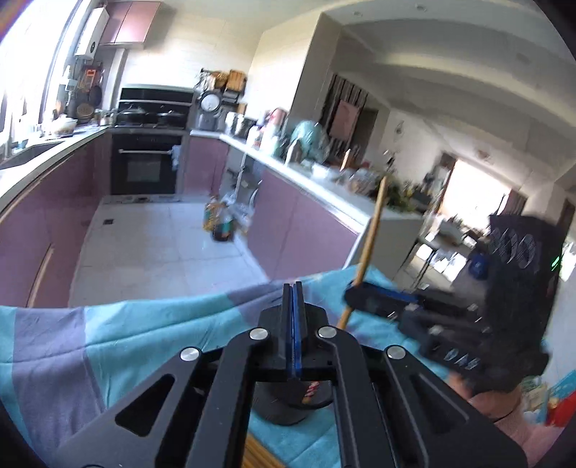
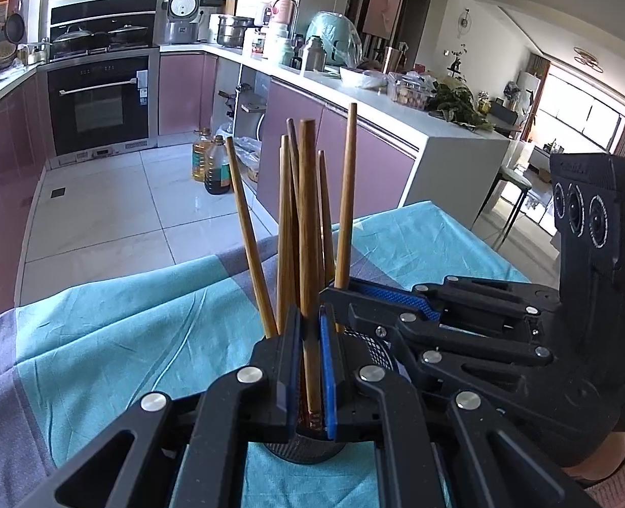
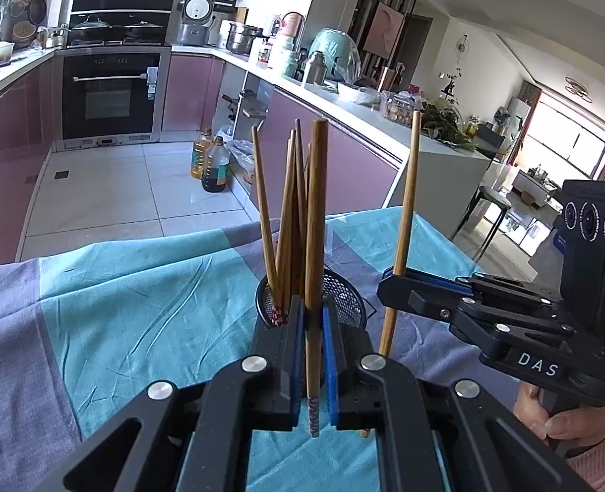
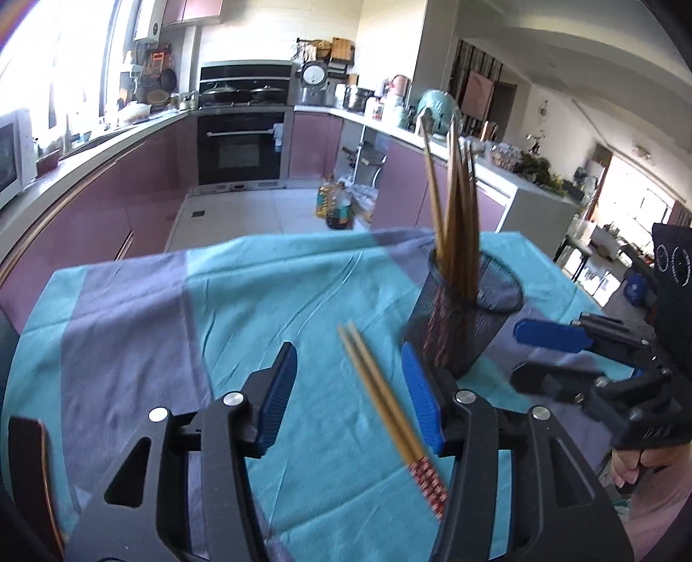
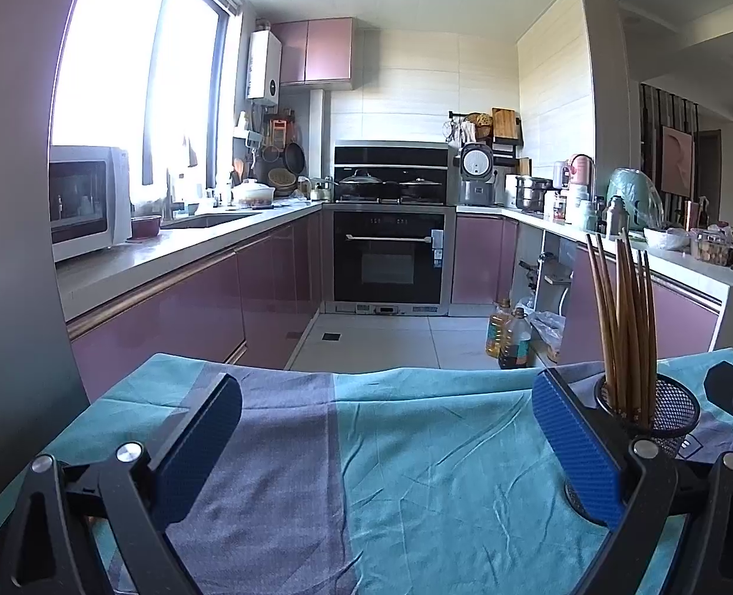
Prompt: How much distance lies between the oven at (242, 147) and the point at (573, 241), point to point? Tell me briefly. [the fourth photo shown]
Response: Around 291 cm, point to point.

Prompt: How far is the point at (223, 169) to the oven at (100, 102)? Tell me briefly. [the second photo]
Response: Straight line: 109 cm.

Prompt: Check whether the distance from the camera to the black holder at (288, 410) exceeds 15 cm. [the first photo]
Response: yes

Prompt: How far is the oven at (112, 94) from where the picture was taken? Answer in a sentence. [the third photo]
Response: It's roughly 169 cm from the lens.

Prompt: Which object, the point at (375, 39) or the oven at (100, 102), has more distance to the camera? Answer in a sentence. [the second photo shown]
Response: The point at (375, 39) is the farther one.

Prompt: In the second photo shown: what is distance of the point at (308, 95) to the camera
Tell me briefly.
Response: Maybe 105 cm.

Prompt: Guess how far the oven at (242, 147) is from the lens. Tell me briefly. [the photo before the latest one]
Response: Maybe 193 cm.

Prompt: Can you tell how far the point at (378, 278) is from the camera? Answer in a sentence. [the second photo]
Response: I'd say 43 cm.

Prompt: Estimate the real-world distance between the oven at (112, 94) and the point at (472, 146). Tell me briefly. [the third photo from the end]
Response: Roughly 226 cm.

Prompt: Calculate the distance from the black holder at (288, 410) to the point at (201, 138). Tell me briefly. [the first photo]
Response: Straight line: 230 cm.

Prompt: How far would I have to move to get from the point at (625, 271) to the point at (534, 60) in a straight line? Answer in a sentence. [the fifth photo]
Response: I get 273 cm.

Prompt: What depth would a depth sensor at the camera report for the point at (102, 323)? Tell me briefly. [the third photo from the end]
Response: Close to 25 cm.

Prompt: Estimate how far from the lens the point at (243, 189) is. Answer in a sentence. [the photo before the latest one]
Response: I'd say 218 cm.

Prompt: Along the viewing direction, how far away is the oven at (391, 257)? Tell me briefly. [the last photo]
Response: 245 cm or so.

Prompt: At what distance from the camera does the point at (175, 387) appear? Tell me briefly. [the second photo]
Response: 26 cm or so.

